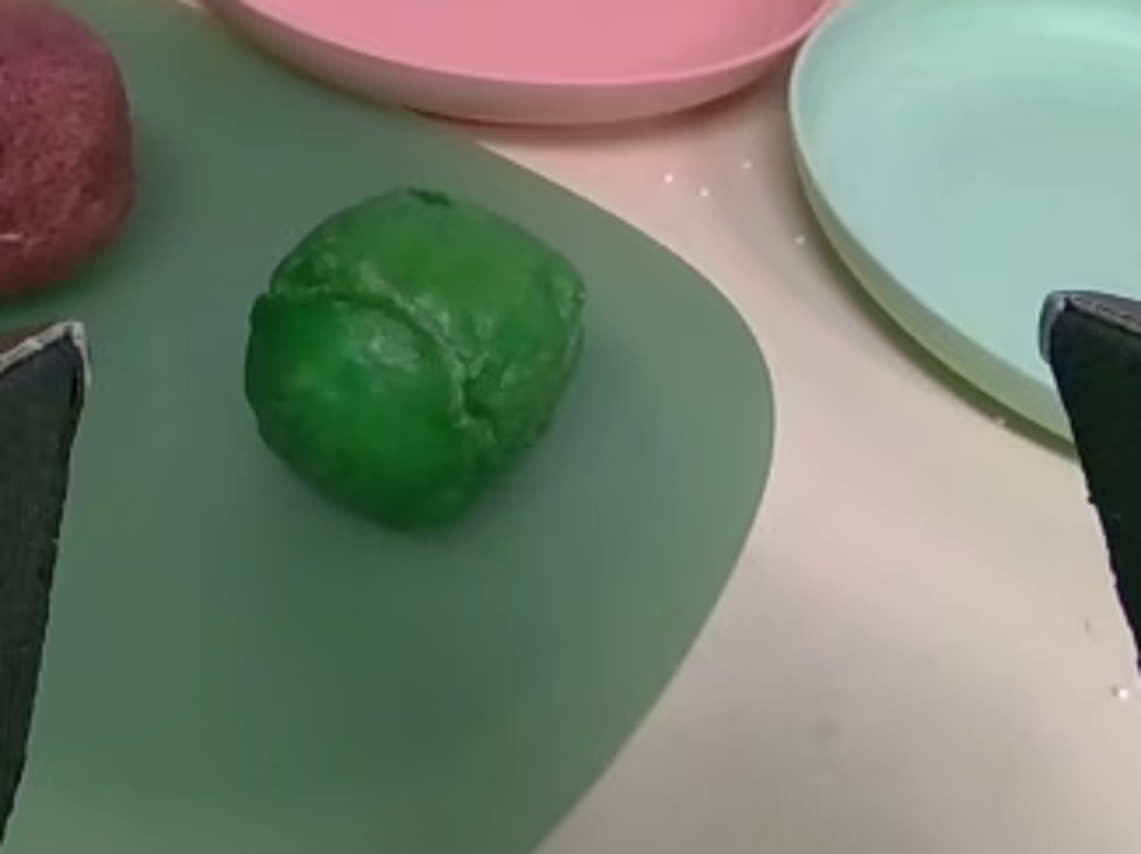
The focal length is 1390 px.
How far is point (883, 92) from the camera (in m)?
0.353
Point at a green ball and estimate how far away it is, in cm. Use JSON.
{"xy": [414, 348], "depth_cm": 20.9}
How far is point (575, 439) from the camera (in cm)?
26.0
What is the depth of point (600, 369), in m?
0.273
